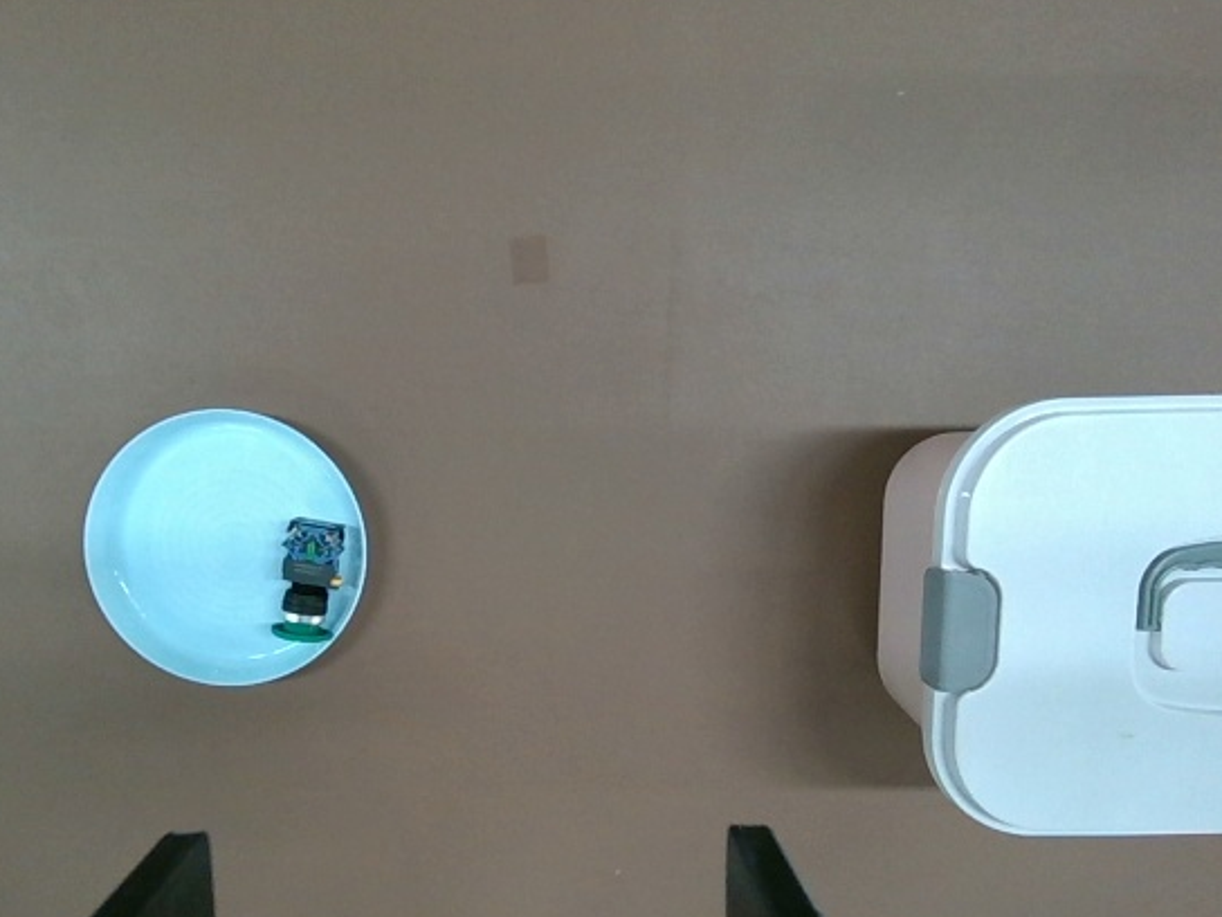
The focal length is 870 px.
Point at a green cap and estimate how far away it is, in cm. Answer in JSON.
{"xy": [313, 576], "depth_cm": 56.1}
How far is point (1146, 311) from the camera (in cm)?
57.8
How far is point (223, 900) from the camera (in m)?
0.616
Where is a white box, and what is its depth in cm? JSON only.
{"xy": [1083, 616], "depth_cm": 44.4}
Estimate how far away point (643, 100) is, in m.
0.554
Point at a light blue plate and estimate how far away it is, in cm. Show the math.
Pixel: (185, 616)
Opposite edges: (84, 548), (367, 548)
Span in pixels = 367 - 84 = 283 px
Real span ≈ 18.5 cm
Depth = focal length · real span / span in pixels = 870 · 18.5 / 283 = 56.9 cm
